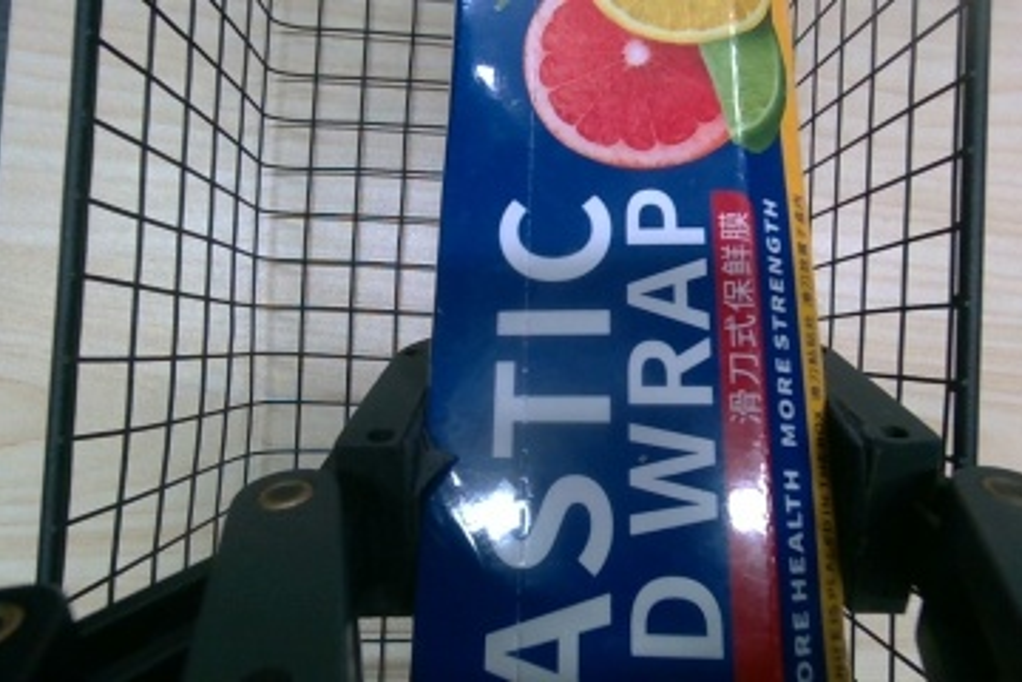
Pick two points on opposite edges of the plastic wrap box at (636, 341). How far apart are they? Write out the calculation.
Real span: about 4.7 cm
Endpoints: (432, 341), (816, 341)
Apparent span = 816 - 432 = 384 px
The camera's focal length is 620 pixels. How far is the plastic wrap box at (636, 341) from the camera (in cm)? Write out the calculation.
Depth = focal length * real span / apparent span = 620 * 4.7 / 384 = 7.6 cm
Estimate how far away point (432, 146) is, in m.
0.174
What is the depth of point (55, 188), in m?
0.166
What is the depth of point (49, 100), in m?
0.166
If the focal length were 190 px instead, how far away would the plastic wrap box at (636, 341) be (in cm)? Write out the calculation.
Depth = focal length * real span / apparent span = 190 * 4.7 / 384 = 2.3 cm
